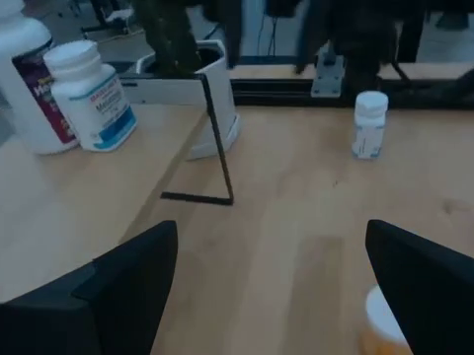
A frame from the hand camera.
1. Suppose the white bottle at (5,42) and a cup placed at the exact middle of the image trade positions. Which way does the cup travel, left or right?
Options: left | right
left
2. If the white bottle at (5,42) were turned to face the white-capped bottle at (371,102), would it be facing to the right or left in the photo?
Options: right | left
right
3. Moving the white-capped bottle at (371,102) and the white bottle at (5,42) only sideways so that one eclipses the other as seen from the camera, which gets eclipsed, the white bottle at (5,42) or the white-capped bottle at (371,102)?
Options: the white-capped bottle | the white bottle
the white-capped bottle
